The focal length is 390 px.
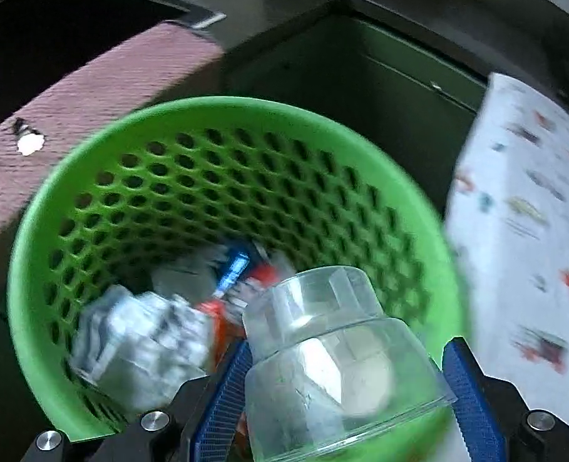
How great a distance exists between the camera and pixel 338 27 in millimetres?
630

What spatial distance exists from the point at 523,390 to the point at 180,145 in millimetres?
296

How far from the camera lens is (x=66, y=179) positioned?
21.3 centimetres

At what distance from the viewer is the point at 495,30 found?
70.9 cm

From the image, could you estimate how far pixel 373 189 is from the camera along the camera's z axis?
28.2 centimetres

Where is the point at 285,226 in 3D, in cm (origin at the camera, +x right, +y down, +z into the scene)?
(0.1, -0.4, 36.0)

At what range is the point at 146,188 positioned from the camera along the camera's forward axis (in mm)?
289

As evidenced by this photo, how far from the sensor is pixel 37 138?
0.839ft

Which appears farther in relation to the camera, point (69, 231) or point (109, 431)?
point (69, 231)

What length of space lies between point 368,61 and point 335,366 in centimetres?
68.3

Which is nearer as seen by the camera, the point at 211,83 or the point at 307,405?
the point at 307,405

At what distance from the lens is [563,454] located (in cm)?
5.1

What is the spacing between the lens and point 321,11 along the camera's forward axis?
541 mm

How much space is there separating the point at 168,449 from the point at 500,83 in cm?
61.0

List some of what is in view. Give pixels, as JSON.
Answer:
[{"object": "green mesh basket", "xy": [233, 118]}, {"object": "clear plastic cup", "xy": [340, 362]}, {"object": "pink towel", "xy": [2, 193]}]

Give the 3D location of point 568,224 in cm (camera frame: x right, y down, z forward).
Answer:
(27.5, -0.9, 30.4)

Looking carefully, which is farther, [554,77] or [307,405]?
[554,77]
